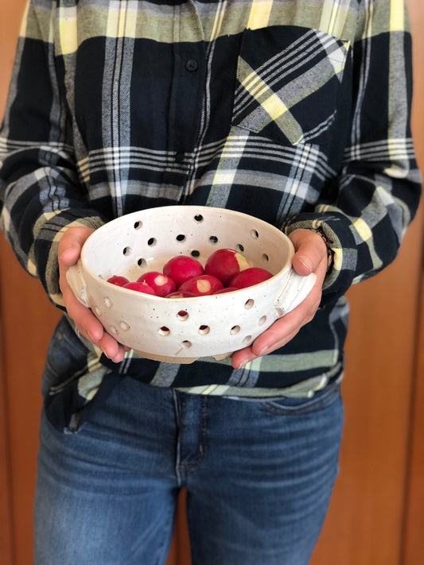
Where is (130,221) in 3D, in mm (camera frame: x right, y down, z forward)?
(-91, -68, 618)

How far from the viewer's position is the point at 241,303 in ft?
1.55

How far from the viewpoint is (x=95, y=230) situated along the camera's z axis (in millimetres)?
626

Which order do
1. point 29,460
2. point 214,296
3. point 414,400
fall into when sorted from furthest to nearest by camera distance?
point 29,460 → point 414,400 → point 214,296

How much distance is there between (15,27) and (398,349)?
98 centimetres

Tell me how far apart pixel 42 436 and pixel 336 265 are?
1.61ft

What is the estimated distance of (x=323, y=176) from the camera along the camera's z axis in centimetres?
74

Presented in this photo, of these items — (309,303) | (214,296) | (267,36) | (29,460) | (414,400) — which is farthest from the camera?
(29,460)

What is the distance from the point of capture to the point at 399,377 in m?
1.13

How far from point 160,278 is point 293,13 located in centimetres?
38

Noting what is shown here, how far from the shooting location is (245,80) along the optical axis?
69cm

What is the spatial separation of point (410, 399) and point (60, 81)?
0.89 meters

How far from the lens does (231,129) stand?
696 mm

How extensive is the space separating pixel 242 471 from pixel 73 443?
230mm

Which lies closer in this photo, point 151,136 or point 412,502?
point 151,136

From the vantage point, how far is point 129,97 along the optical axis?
2.32 feet

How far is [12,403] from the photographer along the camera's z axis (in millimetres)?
1309

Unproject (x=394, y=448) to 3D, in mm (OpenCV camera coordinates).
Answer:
(386, 351, 1168)

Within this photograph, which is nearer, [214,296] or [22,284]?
[214,296]

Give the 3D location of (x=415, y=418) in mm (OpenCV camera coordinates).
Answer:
(416, 278, 1132)

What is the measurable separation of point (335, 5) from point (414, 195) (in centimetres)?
27

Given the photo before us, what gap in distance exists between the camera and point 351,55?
0.72m

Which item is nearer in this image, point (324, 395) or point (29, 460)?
point (324, 395)
